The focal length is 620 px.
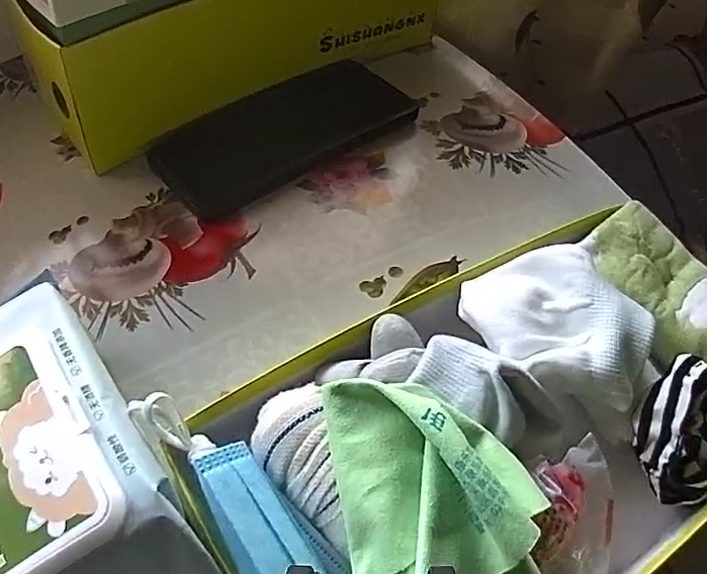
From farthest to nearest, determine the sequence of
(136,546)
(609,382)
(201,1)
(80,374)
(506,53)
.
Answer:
1. (506,53)
2. (201,1)
3. (609,382)
4. (80,374)
5. (136,546)

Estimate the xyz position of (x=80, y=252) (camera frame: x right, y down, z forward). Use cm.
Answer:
(-15.2, -2.5, 32.8)

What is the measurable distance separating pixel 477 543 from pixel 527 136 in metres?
0.294

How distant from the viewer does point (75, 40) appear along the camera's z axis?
0.951 ft

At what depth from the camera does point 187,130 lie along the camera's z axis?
1.235 feet

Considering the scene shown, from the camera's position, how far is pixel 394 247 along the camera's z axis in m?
0.339

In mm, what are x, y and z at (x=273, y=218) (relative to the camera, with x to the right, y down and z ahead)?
(-44, -39, 347)

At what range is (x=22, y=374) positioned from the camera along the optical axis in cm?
21.1

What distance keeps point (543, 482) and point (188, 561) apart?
139 millimetres

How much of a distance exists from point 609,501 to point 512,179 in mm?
213

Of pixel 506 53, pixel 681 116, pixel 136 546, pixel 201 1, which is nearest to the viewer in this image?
pixel 136 546

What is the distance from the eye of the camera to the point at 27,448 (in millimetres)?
192

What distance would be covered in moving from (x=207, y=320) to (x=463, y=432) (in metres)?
0.144

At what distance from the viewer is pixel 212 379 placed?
0.286 meters

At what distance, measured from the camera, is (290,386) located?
10.09 inches

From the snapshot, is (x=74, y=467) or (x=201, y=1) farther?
(x=201, y=1)

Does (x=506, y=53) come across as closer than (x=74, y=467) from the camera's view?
No

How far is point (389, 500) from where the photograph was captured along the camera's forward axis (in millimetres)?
201

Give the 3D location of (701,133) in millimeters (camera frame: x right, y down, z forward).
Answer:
(421, -212, 673)

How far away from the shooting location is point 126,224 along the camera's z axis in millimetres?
341

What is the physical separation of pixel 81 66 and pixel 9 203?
0.106m

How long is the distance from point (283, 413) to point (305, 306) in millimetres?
91

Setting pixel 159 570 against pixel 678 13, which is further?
pixel 678 13
